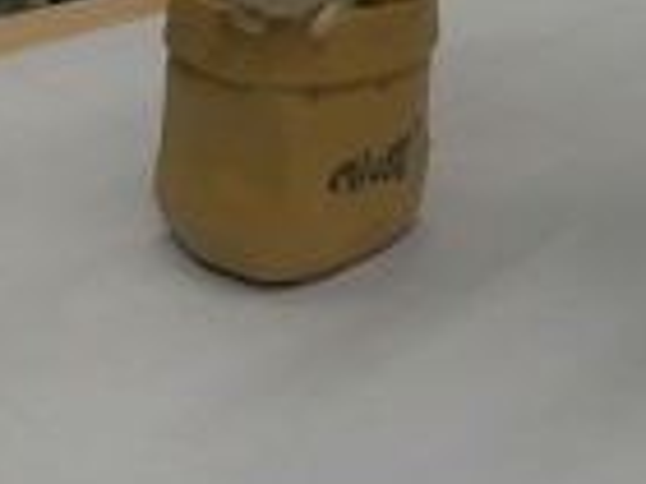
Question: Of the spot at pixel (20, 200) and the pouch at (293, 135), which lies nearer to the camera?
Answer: the pouch at (293, 135)

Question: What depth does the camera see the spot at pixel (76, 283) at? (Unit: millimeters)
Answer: around 289 millimetres

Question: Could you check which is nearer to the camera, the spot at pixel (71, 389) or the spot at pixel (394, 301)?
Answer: the spot at pixel (71, 389)

